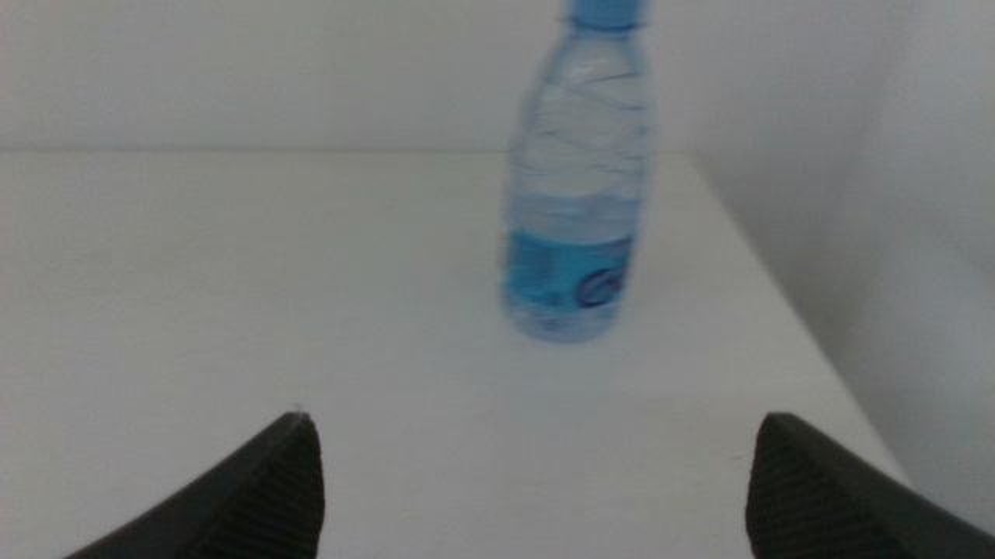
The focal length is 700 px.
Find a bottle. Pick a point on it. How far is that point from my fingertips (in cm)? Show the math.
Where the fingertips would meet: pixel (536, 465), depth ≈ 11.9 cm
Bottle: pixel (579, 185), depth ≈ 30.1 cm
Ahead = object depth - fingertip depth = 30.1 - 11.9 = 18.2 cm
Right of the fingertips ≈ 2.8 cm
Down from the fingertips ≈ -7.1 cm
Distance = √(ahead² + right² + down²) = √(18.2² + 2.8² + (-7.1)²) = 19.7 cm
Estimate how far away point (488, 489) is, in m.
0.280
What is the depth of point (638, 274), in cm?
41.6
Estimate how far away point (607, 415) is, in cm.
31.8
